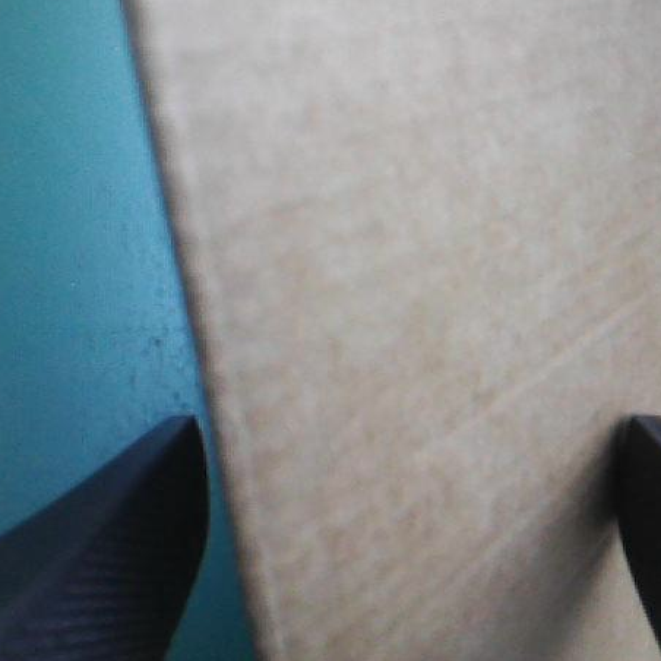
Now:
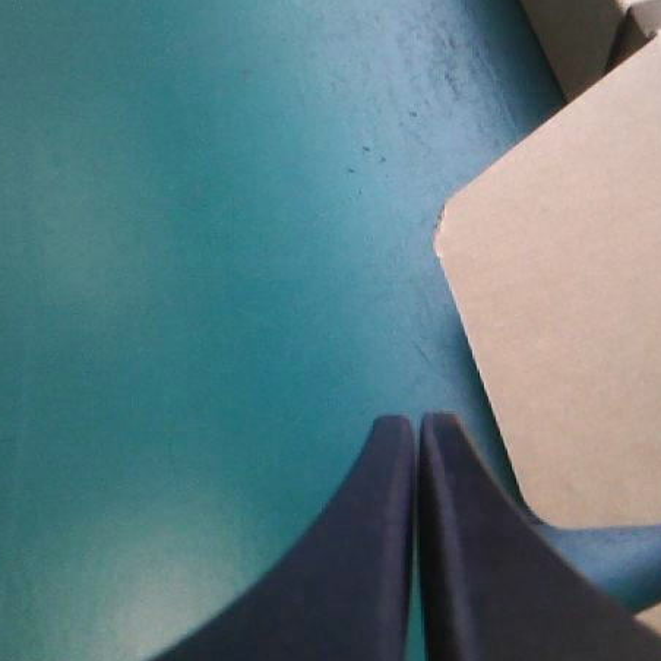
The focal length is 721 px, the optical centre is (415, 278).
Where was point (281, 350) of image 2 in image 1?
out of view
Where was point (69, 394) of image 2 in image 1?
out of view
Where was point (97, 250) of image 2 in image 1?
out of view
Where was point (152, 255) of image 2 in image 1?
out of view
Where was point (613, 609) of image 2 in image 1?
on the gripper
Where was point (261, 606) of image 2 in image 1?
on the gripper
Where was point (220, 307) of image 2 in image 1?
out of view
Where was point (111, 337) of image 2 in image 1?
out of view
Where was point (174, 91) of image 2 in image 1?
out of view
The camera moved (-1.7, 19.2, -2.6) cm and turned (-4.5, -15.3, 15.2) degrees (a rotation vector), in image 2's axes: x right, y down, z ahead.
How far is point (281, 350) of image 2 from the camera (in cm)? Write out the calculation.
Match in image 1: out of view, so can't triangulate
Depth: about 33.0 cm
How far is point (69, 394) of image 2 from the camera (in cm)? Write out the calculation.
Match in image 1: out of view, so can't triangulate
Depth: about 33.5 cm
